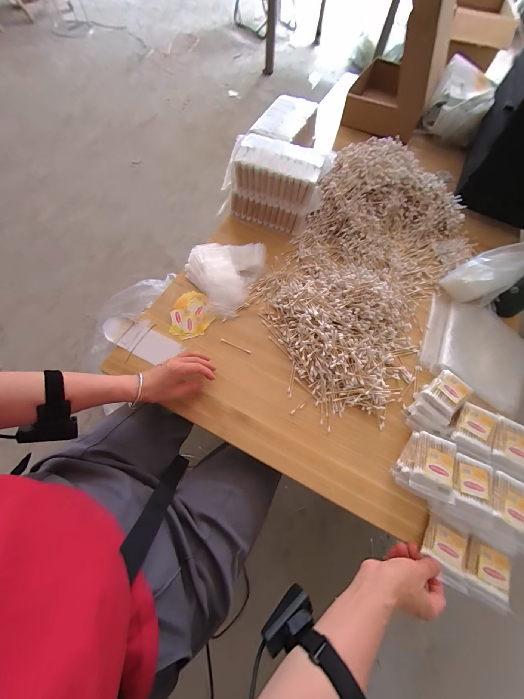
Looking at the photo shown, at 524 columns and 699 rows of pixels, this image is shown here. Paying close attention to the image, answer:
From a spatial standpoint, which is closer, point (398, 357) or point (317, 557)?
point (398, 357)

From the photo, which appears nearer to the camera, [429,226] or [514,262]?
[514,262]

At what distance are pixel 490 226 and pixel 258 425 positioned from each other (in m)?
0.890

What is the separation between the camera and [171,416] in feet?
1.734

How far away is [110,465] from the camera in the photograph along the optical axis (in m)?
0.397

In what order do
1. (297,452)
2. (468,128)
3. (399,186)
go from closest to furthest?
(297,452), (399,186), (468,128)

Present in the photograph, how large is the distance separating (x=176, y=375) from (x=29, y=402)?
181 mm

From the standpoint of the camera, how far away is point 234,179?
58.1 centimetres

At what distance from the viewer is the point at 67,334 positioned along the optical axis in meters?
1.173

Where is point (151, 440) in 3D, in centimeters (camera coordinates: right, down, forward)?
(-20.8, 17.2, 48.7)

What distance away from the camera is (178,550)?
34.8cm

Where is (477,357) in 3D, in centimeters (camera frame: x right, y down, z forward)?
(43.5, 1.5, 52.1)

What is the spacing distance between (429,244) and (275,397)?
57.1cm

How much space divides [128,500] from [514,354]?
75.2 cm

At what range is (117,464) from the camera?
0.402 metres

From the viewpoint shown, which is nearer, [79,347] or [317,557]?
[317,557]

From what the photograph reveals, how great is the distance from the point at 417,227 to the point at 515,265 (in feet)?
0.803

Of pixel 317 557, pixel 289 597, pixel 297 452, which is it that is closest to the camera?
pixel 289 597

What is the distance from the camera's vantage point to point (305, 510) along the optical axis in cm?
80.6

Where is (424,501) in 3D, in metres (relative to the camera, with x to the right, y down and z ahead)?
(0.264, 0.248, 0.420)

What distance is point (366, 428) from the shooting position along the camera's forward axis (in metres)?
0.471

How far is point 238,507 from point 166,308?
40.4cm

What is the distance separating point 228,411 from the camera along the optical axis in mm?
470
